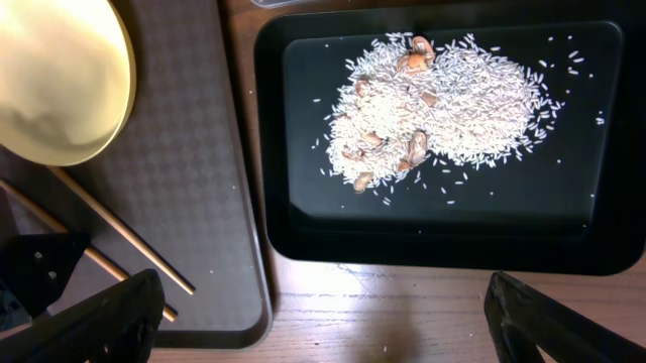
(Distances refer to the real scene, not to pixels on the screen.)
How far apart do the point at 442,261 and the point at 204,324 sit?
10.04 inches

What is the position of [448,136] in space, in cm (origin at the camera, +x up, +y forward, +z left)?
(3.5, 26.0, -10.2)

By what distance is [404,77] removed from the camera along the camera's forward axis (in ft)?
0.83

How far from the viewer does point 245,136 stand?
0.965 ft

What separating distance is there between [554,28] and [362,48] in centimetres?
13.6

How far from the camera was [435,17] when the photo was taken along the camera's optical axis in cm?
23.4

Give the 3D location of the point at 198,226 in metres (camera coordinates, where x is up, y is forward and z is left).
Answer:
(-0.046, 0.322, 0.120)

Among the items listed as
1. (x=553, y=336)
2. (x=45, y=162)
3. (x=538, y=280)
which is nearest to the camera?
(x=553, y=336)

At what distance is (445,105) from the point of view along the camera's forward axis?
25.4 cm

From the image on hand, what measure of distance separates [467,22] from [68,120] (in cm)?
36.6

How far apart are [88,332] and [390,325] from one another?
29.4cm

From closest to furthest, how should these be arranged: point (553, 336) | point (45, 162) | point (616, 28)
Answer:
point (553, 336), point (616, 28), point (45, 162)

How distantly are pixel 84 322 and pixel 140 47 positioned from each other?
0.29 meters

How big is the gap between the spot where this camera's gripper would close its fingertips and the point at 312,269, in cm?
22.6

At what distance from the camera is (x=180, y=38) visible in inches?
11.03

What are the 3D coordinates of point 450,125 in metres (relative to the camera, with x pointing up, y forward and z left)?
(0.043, 0.257, -0.103)

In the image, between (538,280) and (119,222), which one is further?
(119,222)

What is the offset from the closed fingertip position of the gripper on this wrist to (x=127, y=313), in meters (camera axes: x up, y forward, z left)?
(0.002, -0.015, 0.047)

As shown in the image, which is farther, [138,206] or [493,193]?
[138,206]

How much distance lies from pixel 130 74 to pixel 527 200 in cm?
35.1

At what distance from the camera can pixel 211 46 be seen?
0.28 metres

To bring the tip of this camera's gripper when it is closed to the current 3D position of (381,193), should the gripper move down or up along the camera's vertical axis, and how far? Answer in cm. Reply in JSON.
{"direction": "up", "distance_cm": 2.4}

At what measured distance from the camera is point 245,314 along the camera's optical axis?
13.26 inches

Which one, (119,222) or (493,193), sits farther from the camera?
(119,222)

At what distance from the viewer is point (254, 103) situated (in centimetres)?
28.6

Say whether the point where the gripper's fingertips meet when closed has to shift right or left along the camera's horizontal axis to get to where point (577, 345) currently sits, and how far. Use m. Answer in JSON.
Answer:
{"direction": "right", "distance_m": 0.050}

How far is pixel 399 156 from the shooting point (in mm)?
270
